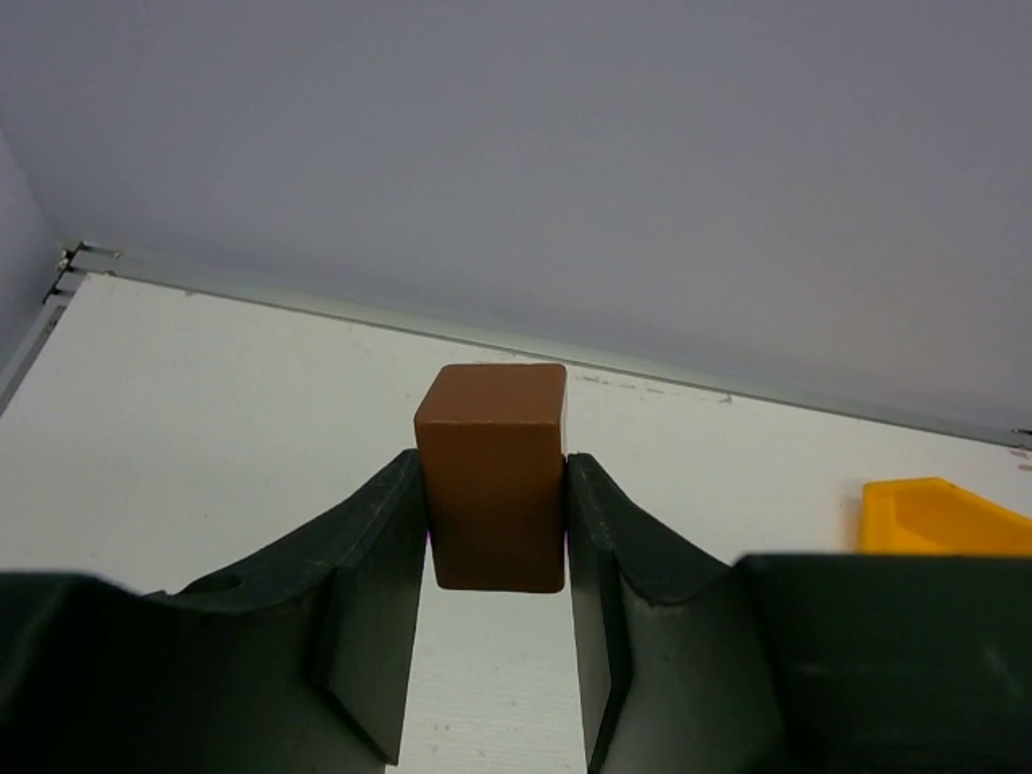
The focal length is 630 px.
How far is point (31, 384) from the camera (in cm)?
50.3
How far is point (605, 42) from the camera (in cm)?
44.1
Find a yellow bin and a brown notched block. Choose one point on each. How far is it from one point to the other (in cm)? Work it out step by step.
Yellow bin: at (915, 515), depth ≈ 64.1 cm
Brown notched block: at (489, 420), depth ≈ 12.7 cm
Gap across the image ≈ 42.6 cm
Depth gap = 64.1 - 12.7 = 51.4 cm
Straight-line distance = √(gap across the image² + depth gap²) = √(42.6² + 51.4²) = 66.8 cm
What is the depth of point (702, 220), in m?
0.567
